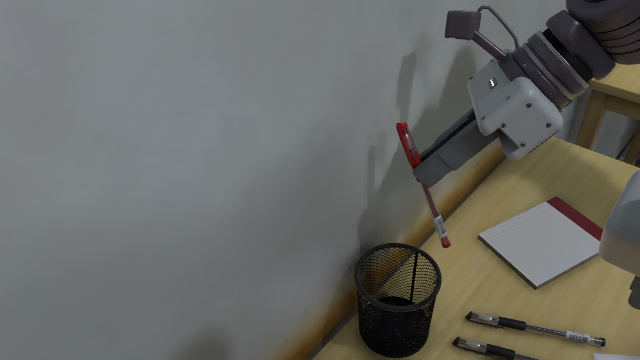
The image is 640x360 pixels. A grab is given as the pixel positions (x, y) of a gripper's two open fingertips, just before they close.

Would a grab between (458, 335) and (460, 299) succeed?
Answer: No

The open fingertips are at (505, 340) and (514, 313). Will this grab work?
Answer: Yes

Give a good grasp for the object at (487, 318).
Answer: [[521, 308], [521, 345]]

